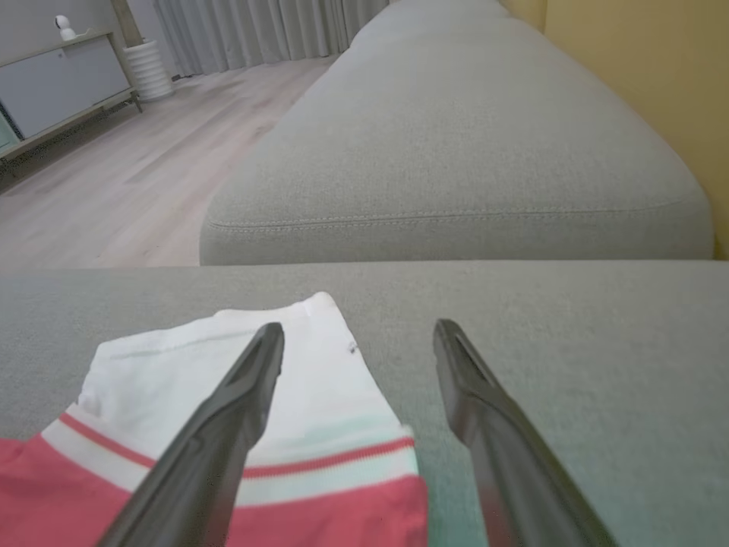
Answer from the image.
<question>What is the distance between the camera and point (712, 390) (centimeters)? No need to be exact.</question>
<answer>15 cm</answer>
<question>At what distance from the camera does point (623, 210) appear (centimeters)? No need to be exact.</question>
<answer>35 cm</answer>
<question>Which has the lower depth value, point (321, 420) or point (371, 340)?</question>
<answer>point (321, 420)</answer>
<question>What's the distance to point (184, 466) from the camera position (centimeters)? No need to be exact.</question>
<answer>6 cm</answer>
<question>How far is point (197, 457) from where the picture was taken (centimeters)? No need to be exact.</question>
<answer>6 cm</answer>
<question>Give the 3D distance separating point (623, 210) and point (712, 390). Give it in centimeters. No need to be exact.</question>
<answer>24 cm</answer>
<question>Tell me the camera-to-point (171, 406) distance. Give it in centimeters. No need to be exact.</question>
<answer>16 cm</answer>
